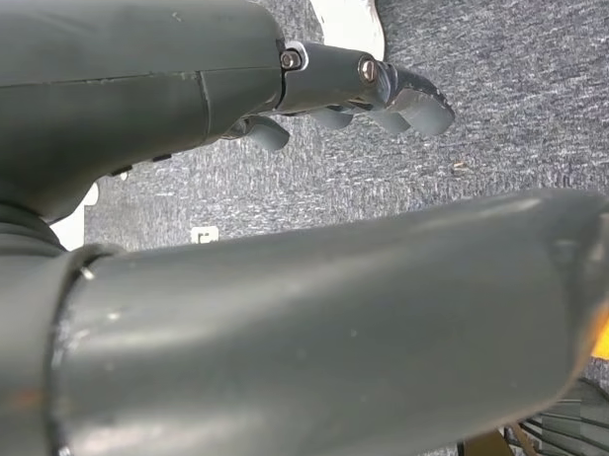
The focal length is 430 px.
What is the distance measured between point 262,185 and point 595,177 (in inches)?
13.51

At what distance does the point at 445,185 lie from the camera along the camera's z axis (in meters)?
0.360

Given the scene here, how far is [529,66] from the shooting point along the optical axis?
30.7 centimetres

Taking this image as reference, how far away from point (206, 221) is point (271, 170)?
0.528 ft

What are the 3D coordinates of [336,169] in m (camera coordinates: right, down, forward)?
(0.033, -0.060, 0.438)

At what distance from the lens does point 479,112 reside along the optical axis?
0.335 meters

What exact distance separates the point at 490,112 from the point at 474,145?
2.8cm

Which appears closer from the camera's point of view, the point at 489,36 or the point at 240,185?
the point at 489,36

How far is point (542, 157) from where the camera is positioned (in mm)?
307

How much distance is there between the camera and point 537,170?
309 millimetres

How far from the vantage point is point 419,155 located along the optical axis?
37.4cm

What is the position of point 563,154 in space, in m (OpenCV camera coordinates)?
(0.184, -0.053, 0.297)

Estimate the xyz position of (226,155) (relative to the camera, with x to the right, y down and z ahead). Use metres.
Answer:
(-0.100, -0.094, 0.558)

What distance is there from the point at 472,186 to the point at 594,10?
0.142m

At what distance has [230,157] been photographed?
1.813 feet

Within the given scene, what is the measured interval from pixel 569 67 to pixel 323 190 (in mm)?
243

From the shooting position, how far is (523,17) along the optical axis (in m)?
0.306

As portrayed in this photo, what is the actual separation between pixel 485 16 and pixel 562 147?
0.385 ft

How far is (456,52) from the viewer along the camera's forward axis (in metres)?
0.343
